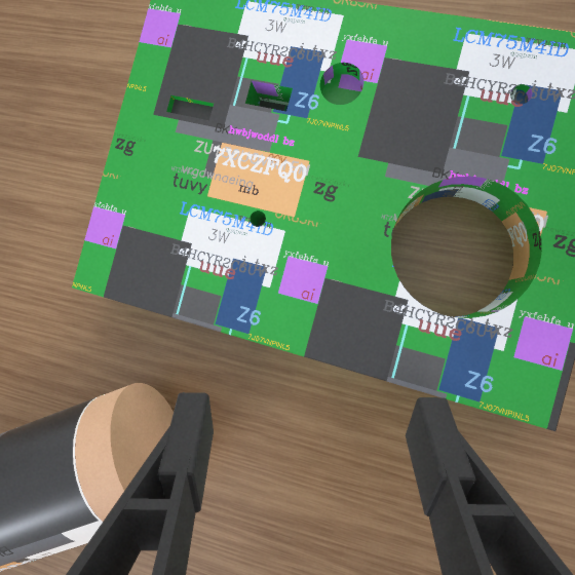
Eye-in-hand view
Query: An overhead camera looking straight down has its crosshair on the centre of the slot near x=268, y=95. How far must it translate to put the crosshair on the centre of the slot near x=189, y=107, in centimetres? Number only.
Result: 3.4
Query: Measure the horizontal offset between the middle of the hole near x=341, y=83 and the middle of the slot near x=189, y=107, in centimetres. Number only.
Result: 6.4
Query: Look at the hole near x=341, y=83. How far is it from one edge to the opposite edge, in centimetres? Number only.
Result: 1.7
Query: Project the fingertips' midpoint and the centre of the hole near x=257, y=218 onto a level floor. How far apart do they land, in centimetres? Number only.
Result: 7.5
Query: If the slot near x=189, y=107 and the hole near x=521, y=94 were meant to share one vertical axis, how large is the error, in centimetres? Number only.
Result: 13.0
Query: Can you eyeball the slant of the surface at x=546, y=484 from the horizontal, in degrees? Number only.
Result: 0
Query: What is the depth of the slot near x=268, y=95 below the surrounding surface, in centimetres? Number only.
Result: 1.7
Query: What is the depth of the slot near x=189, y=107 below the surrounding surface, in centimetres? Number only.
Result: 0.4
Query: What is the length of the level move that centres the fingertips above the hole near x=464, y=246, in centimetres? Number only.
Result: 7.8
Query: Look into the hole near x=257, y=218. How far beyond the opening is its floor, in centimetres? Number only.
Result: 1.3
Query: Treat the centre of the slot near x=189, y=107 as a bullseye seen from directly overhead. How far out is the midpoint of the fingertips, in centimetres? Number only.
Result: 13.1
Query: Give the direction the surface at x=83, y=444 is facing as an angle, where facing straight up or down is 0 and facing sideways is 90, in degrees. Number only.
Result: 28
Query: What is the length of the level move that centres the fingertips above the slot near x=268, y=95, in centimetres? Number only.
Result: 12.3
